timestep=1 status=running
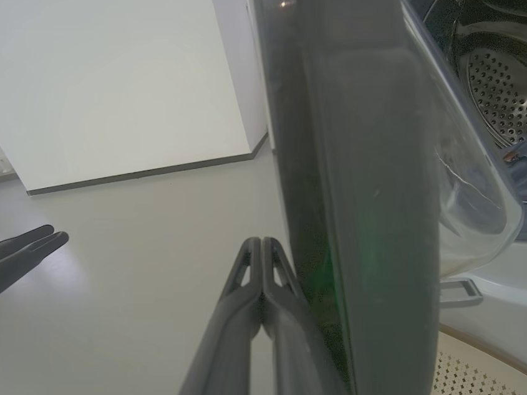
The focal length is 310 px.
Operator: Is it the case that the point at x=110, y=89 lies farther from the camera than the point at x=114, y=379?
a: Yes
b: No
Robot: a
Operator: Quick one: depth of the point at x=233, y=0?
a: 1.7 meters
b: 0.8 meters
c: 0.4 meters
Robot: a
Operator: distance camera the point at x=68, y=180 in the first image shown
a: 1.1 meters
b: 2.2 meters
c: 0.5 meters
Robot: b
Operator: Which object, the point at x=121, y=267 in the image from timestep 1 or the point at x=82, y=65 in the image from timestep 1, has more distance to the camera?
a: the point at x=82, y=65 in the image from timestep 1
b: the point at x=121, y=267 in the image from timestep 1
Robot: a
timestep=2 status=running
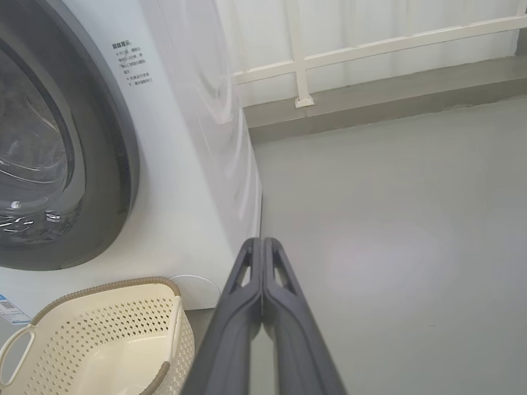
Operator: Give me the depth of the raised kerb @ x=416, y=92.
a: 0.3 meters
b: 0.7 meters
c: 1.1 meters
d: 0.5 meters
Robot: c
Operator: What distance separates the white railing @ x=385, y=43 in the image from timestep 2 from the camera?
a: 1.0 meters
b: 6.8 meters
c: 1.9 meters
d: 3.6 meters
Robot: a
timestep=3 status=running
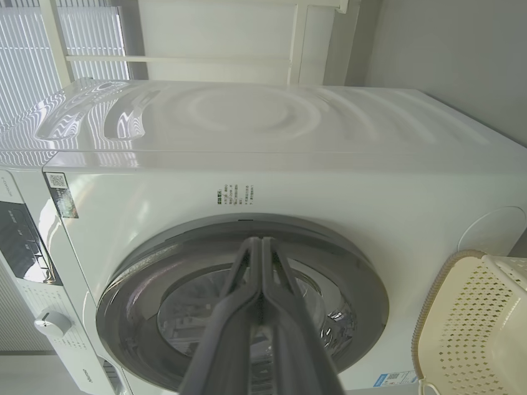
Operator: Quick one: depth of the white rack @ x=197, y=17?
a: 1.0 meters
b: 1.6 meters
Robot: a
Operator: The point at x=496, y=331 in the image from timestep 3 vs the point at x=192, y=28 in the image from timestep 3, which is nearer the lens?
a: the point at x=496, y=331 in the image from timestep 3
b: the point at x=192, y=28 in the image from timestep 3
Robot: a
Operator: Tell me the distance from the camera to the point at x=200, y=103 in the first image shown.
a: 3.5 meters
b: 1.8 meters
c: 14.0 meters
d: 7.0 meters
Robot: b
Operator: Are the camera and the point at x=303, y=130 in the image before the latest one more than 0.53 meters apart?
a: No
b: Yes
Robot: b
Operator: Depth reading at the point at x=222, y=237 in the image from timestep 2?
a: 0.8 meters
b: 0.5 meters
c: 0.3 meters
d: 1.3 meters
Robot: b
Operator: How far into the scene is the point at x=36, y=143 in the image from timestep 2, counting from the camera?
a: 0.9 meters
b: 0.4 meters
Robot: b
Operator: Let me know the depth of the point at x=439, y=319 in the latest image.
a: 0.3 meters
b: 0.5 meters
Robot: b
